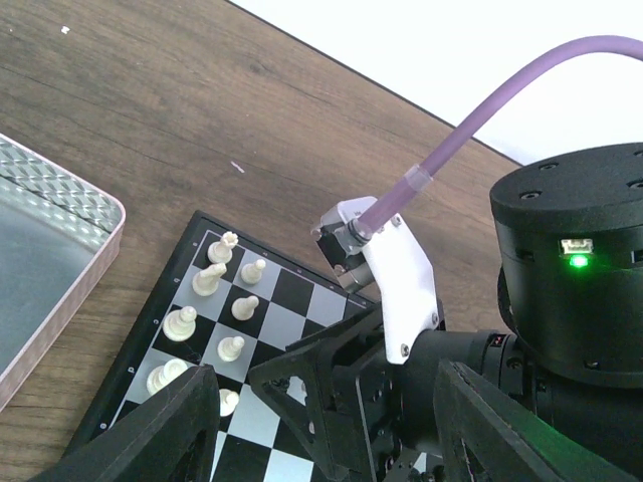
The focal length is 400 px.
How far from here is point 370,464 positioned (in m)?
0.16

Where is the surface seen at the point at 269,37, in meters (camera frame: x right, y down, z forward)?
(-0.068, -0.252, 0.477)

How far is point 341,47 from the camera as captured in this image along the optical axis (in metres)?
0.54

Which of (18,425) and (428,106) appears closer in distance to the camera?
(18,425)

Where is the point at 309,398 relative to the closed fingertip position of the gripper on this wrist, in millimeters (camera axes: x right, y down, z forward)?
(-8, 38, 90)

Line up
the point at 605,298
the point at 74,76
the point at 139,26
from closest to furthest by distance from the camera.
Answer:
the point at 605,298 < the point at 74,76 < the point at 139,26

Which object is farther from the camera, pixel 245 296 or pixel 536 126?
pixel 536 126

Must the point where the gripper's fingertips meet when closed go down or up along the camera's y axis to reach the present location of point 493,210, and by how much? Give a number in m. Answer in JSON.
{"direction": "up", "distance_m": 0.045}

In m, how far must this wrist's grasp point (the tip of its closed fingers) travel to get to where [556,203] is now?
0.08

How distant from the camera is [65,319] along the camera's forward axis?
0.748 feet

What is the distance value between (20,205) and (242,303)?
0.16 meters

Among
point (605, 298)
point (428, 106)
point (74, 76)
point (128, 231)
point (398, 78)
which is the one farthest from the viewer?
point (428, 106)

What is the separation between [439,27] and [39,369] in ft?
1.82

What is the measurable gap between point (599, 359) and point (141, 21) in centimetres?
45.1

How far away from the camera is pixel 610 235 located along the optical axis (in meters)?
0.10

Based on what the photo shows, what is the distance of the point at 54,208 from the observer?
0.26 m

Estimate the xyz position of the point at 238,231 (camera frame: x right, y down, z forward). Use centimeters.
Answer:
(-6.9, -1.0, 31.4)

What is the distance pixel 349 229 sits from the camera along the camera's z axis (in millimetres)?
174

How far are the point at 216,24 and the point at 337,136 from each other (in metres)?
0.18

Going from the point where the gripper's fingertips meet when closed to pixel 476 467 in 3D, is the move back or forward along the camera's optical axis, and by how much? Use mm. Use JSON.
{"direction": "back", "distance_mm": 18}

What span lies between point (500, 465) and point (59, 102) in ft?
1.20

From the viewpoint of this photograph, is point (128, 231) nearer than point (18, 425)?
No

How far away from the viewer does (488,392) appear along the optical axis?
2.93 inches

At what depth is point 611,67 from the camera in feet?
1.80

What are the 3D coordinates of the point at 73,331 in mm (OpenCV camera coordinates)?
(-154, 54, 239)

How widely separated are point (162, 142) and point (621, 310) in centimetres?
33.2

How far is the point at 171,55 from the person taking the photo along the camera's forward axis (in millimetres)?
382
